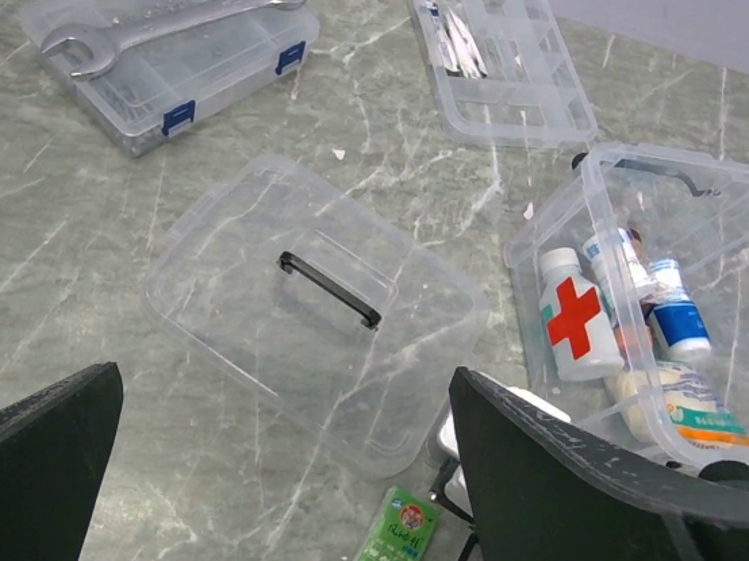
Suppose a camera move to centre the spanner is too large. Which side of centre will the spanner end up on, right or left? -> right
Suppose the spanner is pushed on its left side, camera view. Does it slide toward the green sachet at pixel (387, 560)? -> yes
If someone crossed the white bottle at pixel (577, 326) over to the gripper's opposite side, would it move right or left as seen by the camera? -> left
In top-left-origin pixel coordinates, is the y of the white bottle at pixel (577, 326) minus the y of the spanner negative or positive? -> positive
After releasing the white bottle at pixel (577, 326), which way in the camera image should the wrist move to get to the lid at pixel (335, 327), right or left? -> left
